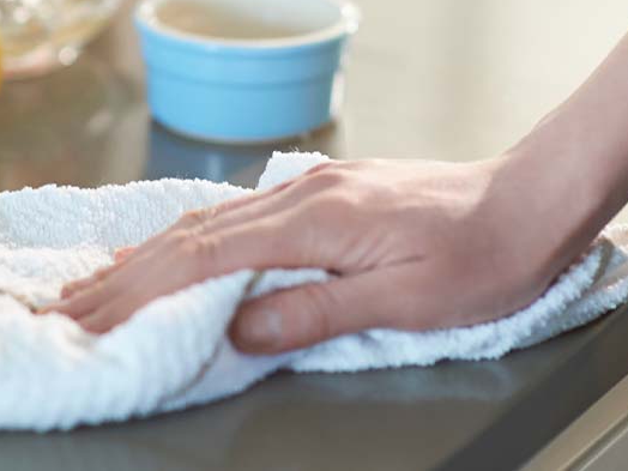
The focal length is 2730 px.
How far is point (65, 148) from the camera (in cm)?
115.0
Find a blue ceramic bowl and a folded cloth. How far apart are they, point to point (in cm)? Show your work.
Blue ceramic bowl: pixel (242, 58), depth ≈ 113.4 cm
Folded cloth: pixel (186, 320), depth ≈ 92.0 cm
Difference across the image ≈ 9.2 cm
Depth difference = 113.4 - 92.0 = 21.4 cm
Total distance = √(difference across the image² + depth difference²) = √(9.2² + 21.4²) = 23.3 cm
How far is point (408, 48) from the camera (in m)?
1.276
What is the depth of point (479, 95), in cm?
121.4
